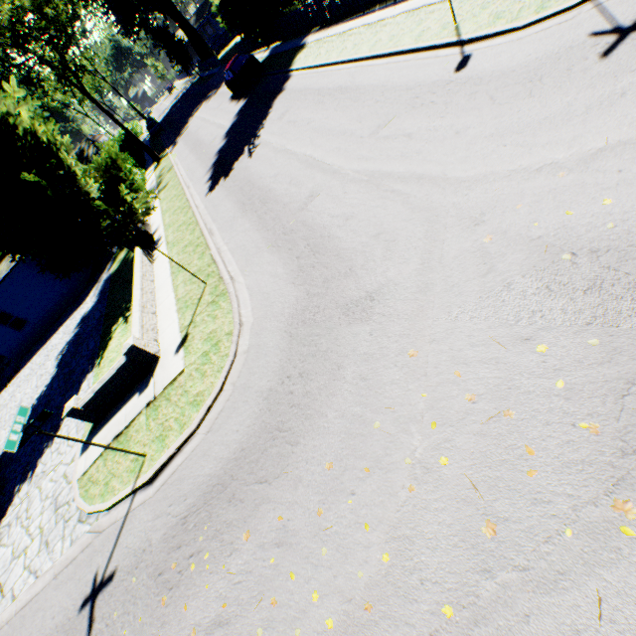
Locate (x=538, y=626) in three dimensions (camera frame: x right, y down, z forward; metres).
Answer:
(1.85, 2.59, 2.67)

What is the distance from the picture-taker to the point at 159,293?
1187cm

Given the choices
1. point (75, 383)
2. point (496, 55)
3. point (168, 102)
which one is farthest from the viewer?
point (168, 102)

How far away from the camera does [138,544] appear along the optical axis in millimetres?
5941

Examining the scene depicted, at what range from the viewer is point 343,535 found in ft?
12.9

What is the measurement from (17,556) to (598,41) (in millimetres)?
17022

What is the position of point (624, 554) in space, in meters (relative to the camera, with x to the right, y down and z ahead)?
(2.51, 1.93, 2.60)

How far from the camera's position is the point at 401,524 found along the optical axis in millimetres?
3613

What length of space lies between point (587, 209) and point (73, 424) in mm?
14294

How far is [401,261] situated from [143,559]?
23.1ft

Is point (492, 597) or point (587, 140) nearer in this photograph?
point (492, 597)

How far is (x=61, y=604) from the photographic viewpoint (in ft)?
20.8

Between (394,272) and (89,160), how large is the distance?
71275 mm

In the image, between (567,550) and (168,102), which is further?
(168,102)

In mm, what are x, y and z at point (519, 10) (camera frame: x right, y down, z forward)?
(4662, -7125, 7367)

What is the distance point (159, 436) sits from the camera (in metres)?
7.15

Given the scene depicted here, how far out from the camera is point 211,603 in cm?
449

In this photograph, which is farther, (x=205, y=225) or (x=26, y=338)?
(x=26, y=338)

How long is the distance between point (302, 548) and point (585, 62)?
8947mm

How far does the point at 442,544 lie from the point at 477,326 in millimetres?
2575

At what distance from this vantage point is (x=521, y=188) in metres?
4.96

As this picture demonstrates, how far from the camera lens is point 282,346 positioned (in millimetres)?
6375

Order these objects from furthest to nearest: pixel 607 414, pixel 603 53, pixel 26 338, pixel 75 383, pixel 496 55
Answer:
pixel 26 338 → pixel 75 383 → pixel 496 55 → pixel 603 53 → pixel 607 414
